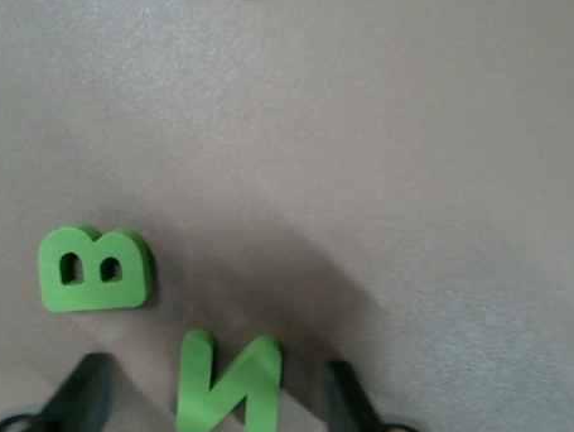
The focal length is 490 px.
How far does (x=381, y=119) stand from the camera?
14.5 cm

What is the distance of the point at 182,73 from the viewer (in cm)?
14.1

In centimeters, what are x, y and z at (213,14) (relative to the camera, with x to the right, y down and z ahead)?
(-2.1, -5.9, 14.0)

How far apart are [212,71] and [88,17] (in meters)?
0.04

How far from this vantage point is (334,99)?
144mm

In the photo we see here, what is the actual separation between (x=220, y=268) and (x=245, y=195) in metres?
0.02

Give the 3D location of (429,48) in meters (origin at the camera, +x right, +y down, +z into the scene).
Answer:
(0.041, -0.048, 0.143)

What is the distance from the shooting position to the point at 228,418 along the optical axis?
0.500 ft

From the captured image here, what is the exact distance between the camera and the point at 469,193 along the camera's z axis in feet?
0.49

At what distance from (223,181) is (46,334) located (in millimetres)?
74

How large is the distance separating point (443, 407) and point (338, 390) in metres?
0.04

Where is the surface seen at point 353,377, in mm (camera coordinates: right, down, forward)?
(19, 46, 143)

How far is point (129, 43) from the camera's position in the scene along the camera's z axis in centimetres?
13.9

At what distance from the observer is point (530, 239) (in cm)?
15.0

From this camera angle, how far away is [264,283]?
0.15 meters

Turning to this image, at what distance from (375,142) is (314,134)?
0.02 meters

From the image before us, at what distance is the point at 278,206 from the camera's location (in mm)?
146

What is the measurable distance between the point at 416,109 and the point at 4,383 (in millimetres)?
152
